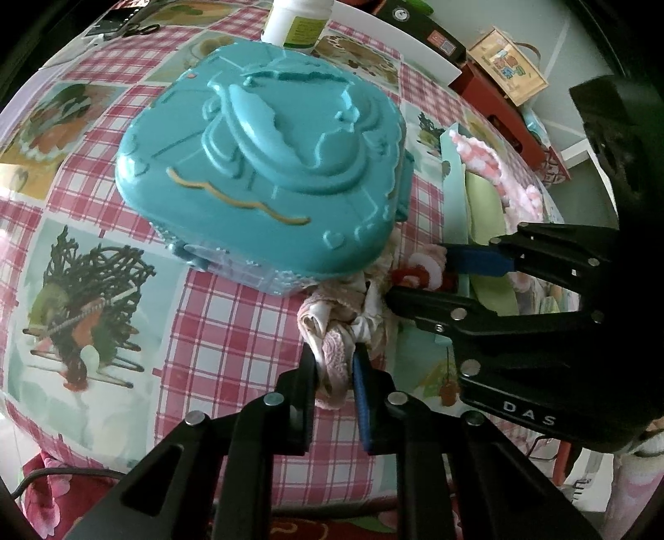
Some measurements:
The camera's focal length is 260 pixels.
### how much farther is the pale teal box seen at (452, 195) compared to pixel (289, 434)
11.8 cm

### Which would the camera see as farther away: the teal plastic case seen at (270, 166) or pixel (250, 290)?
pixel (250, 290)

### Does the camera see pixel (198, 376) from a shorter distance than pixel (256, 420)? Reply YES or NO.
NO

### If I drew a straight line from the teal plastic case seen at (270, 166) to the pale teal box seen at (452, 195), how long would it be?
18.5 cm

